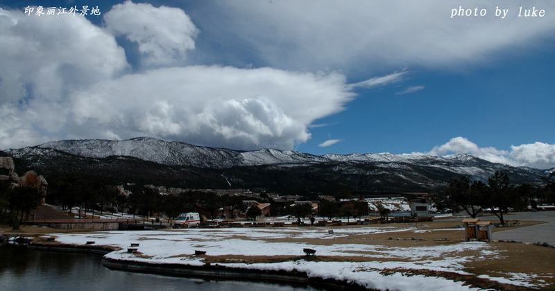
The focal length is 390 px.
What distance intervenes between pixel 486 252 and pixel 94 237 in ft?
143

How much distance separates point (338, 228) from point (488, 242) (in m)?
35.5

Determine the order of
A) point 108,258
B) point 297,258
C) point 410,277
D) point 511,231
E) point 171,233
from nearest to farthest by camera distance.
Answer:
point 410,277 → point 297,258 → point 108,258 → point 511,231 → point 171,233

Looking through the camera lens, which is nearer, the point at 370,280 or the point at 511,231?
the point at 370,280

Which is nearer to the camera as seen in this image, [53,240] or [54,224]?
[53,240]

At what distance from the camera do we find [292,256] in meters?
27.2

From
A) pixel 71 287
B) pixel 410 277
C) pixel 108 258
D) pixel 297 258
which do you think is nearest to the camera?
pixel 410 277

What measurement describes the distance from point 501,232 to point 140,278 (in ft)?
119

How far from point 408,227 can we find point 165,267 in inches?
1771

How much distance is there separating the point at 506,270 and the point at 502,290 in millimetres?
3915

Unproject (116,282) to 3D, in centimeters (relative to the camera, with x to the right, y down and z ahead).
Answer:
(-978, 834, 2384)

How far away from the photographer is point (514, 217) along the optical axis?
79625 mm

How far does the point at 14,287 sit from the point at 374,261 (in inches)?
817

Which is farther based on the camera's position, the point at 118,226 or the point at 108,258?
the point at 118,226

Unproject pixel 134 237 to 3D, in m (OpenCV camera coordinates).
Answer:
(-17.32, 11.20, 47.34)

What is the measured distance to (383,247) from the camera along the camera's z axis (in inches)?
1261

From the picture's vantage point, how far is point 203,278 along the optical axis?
24.9 meters

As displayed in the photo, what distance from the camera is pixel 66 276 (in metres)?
25.6

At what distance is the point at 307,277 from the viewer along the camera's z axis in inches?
915

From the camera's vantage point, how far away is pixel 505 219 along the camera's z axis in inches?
2908

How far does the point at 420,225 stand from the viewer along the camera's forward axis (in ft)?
219

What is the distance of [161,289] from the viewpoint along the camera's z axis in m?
21.9

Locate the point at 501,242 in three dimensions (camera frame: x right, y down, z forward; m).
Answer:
(17.70, 7.66, 30.98)
